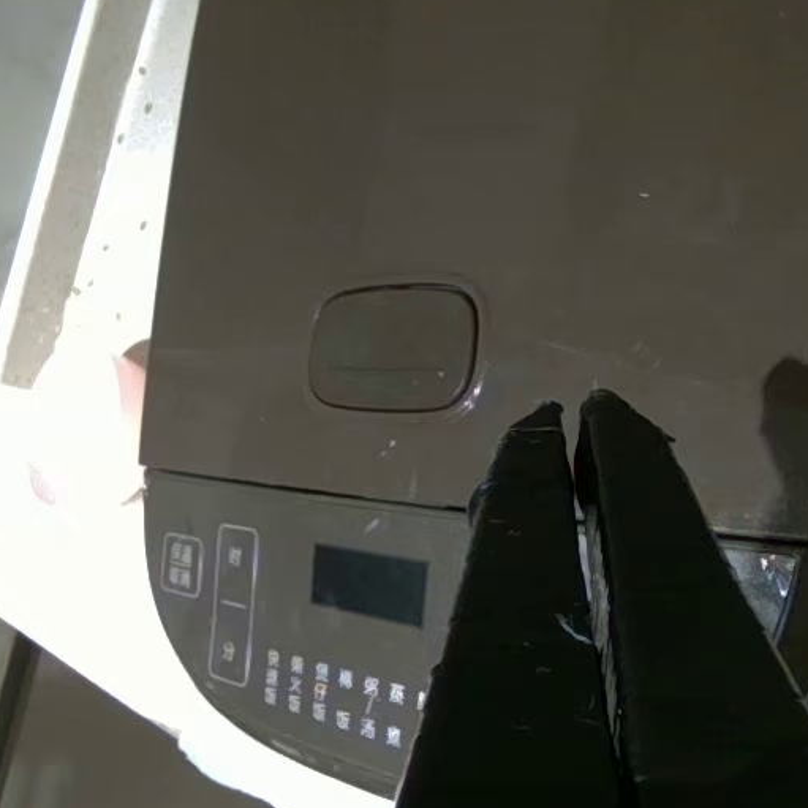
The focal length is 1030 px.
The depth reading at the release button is 0.26 m.
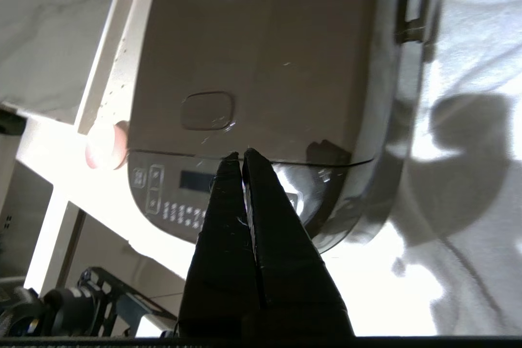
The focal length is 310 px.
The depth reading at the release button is 0.27 m.
